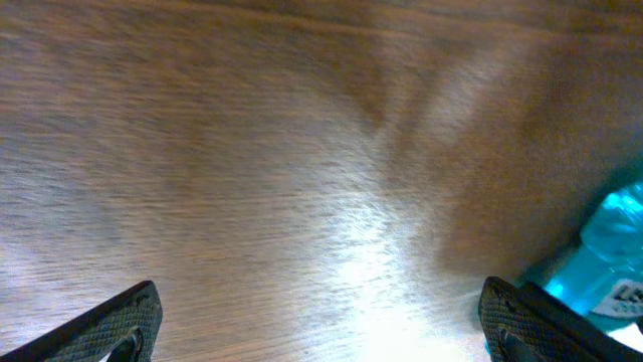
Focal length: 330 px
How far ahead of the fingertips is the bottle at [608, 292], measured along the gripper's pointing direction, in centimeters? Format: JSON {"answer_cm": 5.5}
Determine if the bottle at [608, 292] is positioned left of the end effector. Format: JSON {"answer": false}
